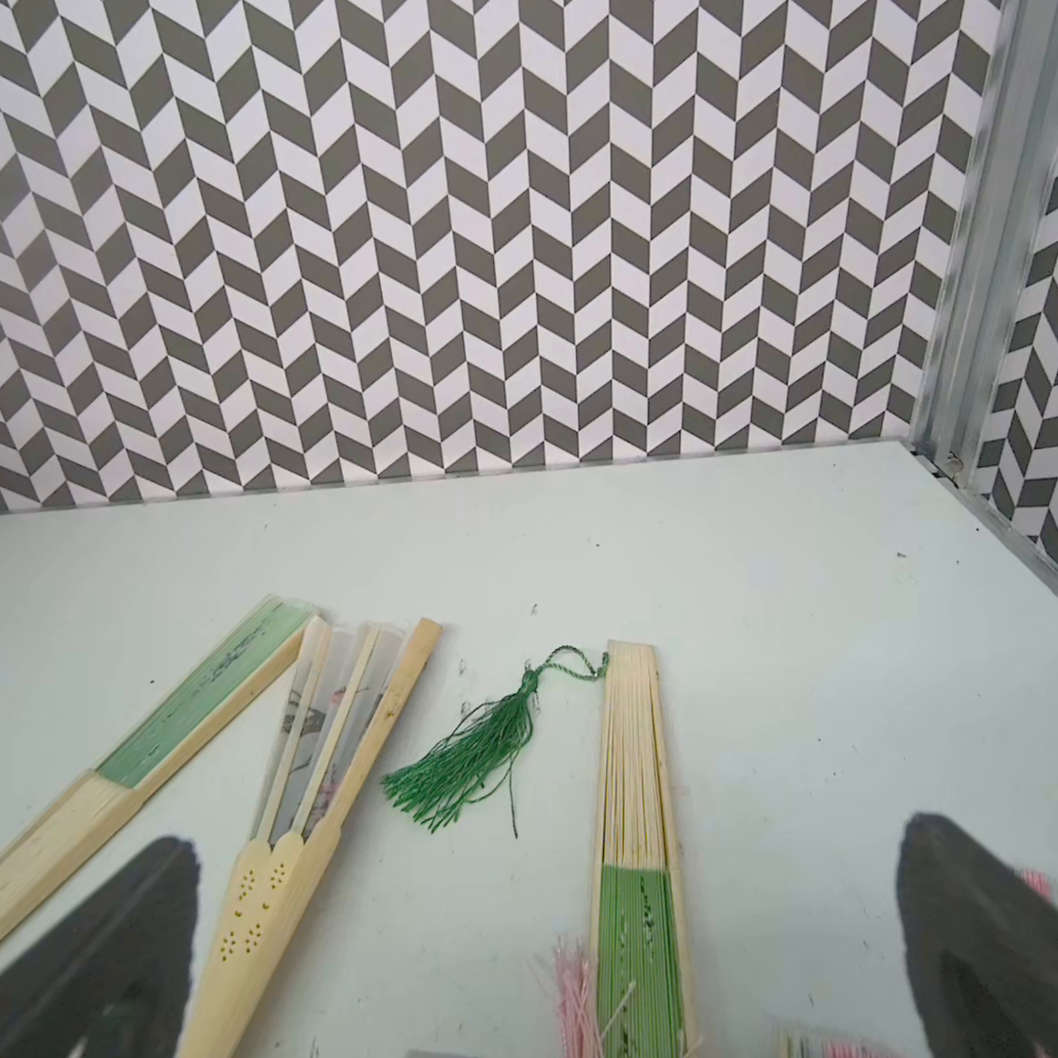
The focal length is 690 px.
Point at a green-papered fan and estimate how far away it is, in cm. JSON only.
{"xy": [634, 823], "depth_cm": 25.9}
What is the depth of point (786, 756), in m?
0.285
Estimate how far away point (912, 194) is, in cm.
43.0
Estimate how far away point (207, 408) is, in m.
0.486
